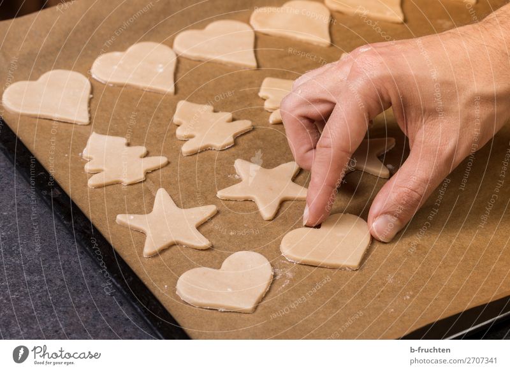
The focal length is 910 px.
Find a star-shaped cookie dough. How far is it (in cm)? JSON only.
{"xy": [169, 225], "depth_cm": 53.1}
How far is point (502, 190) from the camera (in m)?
0.564
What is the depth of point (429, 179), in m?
0.510
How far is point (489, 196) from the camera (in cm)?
55.8
